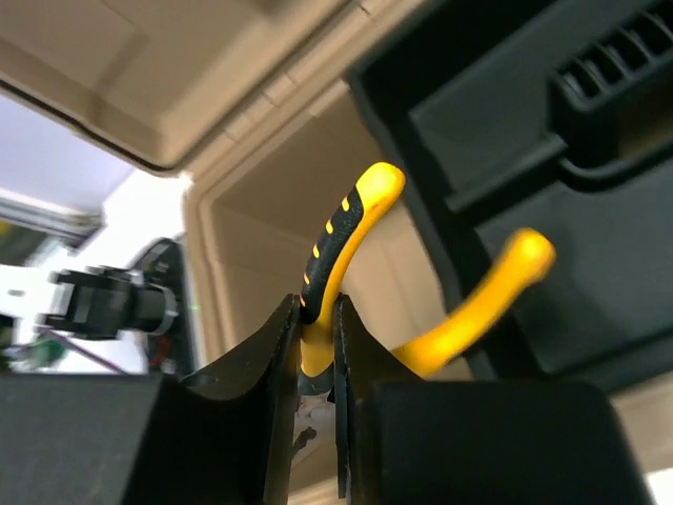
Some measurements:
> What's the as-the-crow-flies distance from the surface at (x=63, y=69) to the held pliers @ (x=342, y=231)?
23.6cm
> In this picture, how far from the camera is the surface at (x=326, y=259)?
12.3cm
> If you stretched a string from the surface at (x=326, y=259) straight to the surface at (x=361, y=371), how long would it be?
4.8cm
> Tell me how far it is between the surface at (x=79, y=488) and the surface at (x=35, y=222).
90.2cm
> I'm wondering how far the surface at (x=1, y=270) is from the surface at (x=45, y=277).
3.8cm
